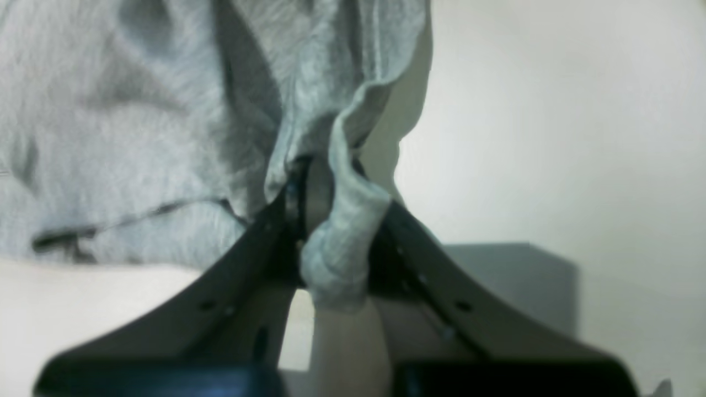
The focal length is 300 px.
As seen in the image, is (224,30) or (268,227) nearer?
(268,227)

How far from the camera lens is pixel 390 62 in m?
0.10

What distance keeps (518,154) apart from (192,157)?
117mm

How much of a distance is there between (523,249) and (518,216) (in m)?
0.01

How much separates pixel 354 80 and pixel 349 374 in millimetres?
104

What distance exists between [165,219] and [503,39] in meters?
0.14

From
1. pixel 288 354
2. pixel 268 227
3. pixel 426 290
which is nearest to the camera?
pixel 426 290

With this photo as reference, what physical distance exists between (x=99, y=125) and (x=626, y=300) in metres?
0.20

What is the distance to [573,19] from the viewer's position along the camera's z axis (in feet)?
0.29

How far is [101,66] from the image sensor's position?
125mm

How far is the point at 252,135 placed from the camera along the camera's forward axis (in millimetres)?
112

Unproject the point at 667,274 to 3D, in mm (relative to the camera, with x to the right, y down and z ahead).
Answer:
(90, 22, 85)

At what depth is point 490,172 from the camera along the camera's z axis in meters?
0.10

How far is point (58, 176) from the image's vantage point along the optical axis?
13.5 cm

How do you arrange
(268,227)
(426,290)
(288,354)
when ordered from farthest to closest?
(288,354), (268,227), (426,290)

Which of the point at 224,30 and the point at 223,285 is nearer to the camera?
the point at 223,285

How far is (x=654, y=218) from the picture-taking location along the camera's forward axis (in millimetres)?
85

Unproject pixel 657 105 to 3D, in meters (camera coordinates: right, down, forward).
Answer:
(0.087, -0.027, 0.085)

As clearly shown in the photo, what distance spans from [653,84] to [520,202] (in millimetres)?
48

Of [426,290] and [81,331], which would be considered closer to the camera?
[426,290]

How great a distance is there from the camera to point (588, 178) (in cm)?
9.0

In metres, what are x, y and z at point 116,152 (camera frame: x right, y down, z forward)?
(-0.101, -0.020, 0.128)

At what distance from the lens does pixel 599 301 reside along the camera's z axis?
8.9cm
